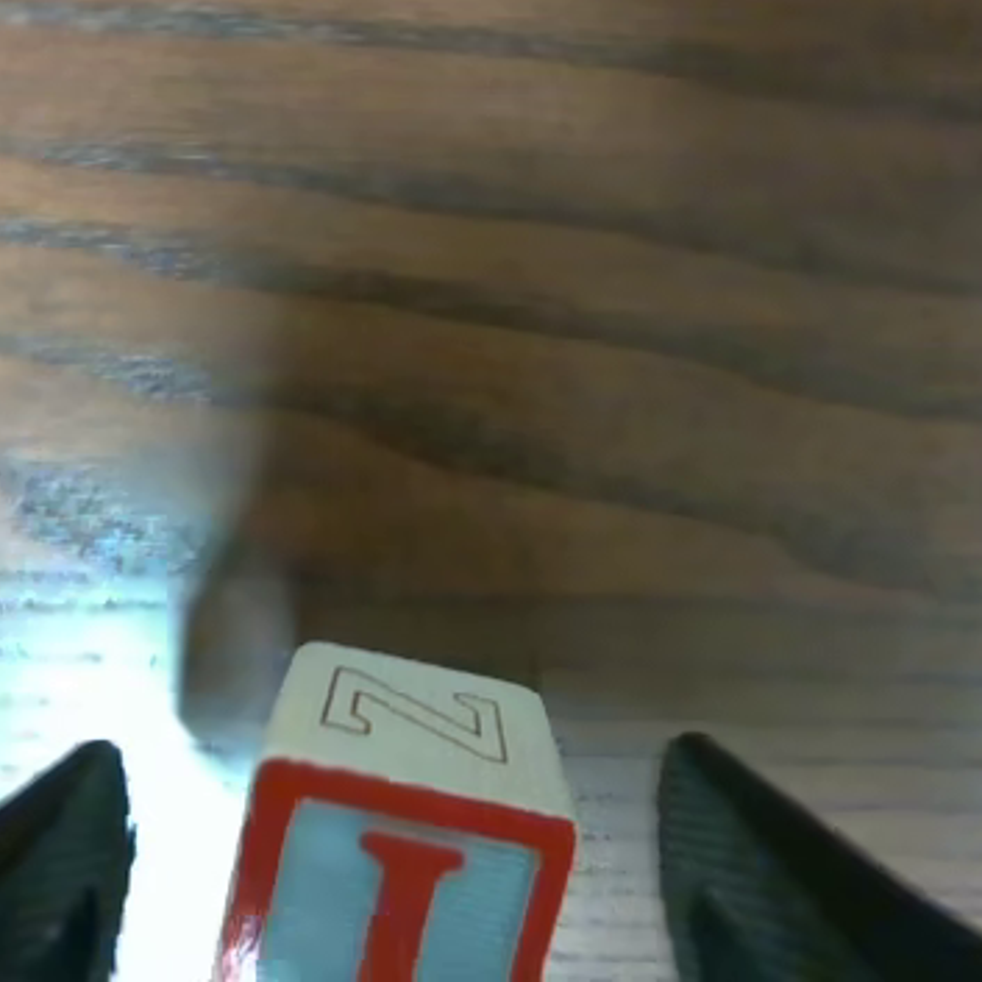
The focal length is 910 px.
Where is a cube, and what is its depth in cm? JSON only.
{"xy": [404, 855], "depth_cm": 7.9}
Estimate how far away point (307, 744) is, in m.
0.08
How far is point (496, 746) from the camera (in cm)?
8.9
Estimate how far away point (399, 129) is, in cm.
10.1
